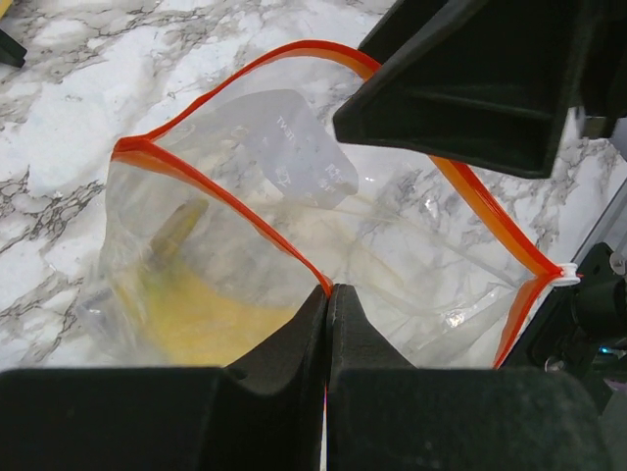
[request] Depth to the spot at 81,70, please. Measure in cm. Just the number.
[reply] 39.2
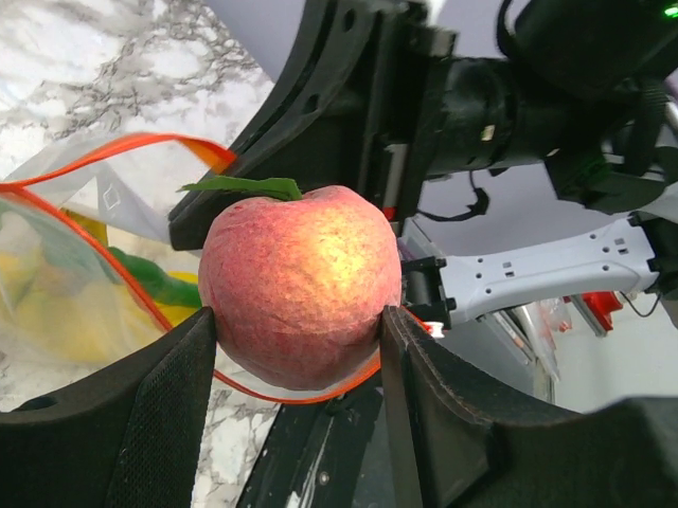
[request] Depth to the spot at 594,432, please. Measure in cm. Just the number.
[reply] 4.0
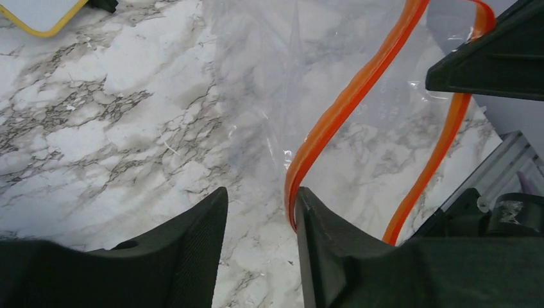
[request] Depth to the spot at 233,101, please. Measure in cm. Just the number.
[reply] 39.3
